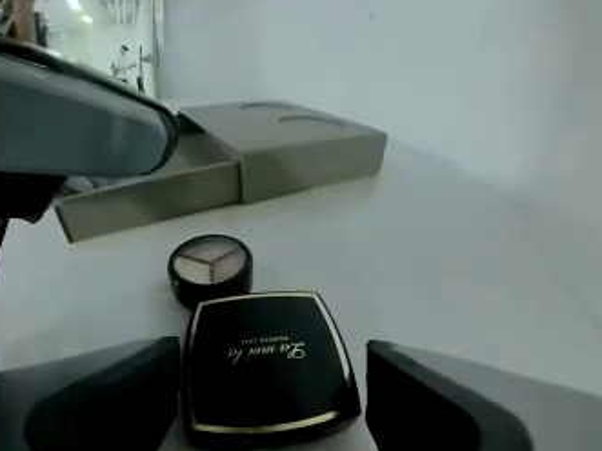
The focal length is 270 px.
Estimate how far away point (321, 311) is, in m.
0.118
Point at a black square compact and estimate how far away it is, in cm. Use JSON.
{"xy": [259, 380], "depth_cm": 9.7}
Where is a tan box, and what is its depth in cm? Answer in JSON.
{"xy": [231, 159], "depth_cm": 23.4}
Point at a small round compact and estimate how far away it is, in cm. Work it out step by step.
Location: (210, 264)
Endpoints: (171, 280), (249, 255)
Size in pixels = √((249 - 171)² + (280 - 255)²) = 82 px
Physical size ≈ 4.5 cm
Distance from the camera = focal length × physical size / size in pixels = 270 × 4.5 / 82 = 14.8 cm
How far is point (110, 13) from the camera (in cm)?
316.2
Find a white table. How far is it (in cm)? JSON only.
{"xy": [486, 222], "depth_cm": 23.0}
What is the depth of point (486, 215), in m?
0.241
